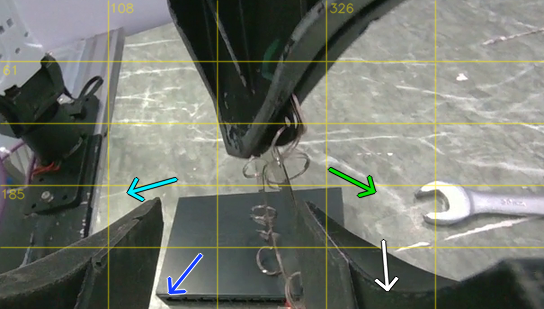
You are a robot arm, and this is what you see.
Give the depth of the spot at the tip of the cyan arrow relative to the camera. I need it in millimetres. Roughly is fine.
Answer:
approximately 435 millimetres
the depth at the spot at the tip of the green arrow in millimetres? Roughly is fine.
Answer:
approximately 376 millimetres
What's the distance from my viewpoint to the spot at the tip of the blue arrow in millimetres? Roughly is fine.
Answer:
approximately 320 millimetres
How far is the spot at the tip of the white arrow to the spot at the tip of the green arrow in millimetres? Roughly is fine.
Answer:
approximately 323 millimetres
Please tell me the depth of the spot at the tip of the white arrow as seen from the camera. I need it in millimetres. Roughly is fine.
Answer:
approximately 62 millimetres
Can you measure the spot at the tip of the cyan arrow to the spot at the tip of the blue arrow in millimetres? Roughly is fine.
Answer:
approximately 157 millimetres
